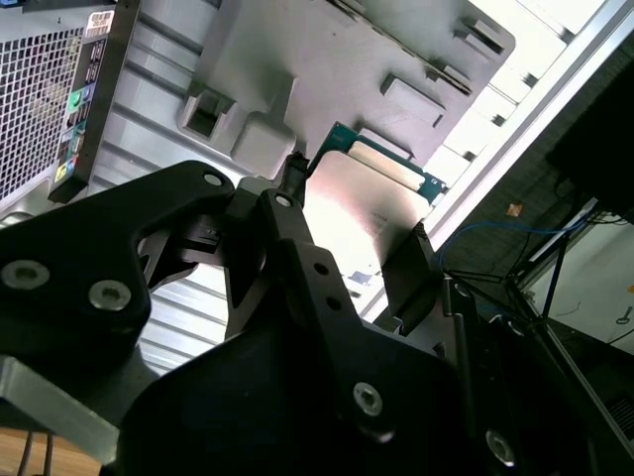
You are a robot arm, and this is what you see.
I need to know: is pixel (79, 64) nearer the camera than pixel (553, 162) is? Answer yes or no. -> Yes
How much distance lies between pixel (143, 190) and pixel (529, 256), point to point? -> 1.337 m
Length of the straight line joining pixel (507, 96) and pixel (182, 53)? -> 0.278 m
